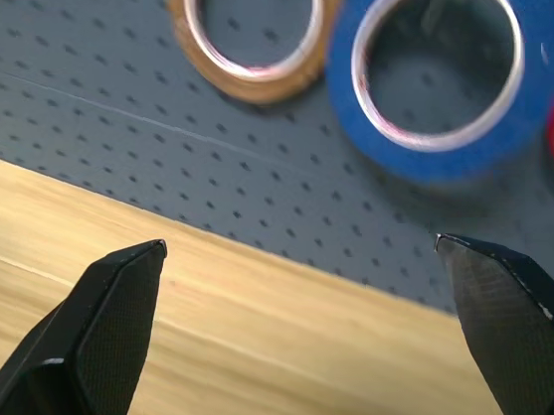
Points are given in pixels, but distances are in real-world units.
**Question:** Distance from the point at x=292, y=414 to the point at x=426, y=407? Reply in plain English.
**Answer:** It comes to 9.4 centimetres.

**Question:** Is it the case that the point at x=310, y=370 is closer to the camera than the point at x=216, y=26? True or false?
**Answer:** False

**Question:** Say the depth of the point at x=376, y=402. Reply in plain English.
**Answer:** About 26.2 centimetres from the camera.

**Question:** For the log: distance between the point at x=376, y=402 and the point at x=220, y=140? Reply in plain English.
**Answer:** The distance is about 21.0 centimetres.

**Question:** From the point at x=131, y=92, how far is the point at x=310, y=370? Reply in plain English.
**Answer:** About 23.1 centimetres, straight-line.

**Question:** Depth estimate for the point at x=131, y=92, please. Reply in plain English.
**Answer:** 27.4 centimetres or so.

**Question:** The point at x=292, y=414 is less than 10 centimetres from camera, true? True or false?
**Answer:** False

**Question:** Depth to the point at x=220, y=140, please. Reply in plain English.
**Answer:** It's about 27.9 centimetres away.

